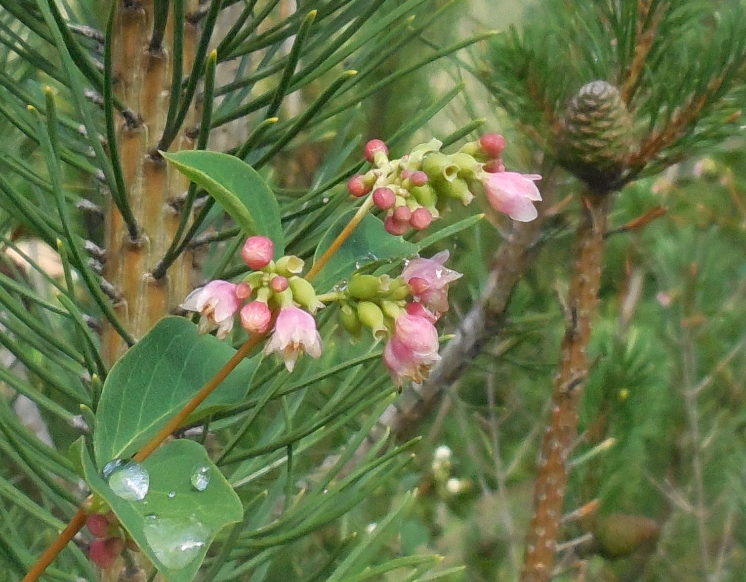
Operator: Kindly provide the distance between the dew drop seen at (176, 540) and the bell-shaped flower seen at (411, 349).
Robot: About 3.5 cm.
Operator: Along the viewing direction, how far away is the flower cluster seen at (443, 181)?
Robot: About 12.9 cm.
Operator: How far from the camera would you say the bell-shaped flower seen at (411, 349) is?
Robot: About 12.9 cm.
